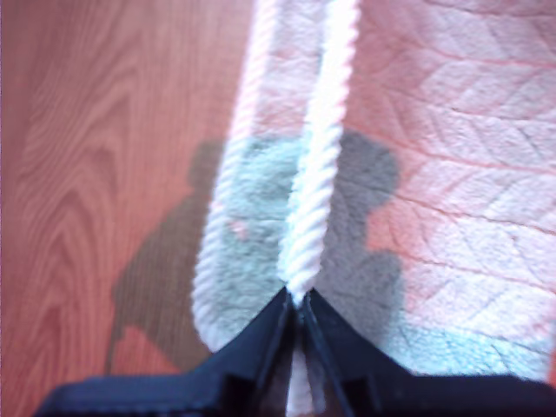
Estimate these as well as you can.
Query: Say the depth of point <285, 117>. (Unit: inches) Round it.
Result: It's 7 inches away.
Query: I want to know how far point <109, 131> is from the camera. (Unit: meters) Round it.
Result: 0.21 meters.
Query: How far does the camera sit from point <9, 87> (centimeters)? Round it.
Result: Estimated at 23 centimeters.
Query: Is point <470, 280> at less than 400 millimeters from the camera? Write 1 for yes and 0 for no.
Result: 1
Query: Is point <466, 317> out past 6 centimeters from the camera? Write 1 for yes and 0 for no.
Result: 1
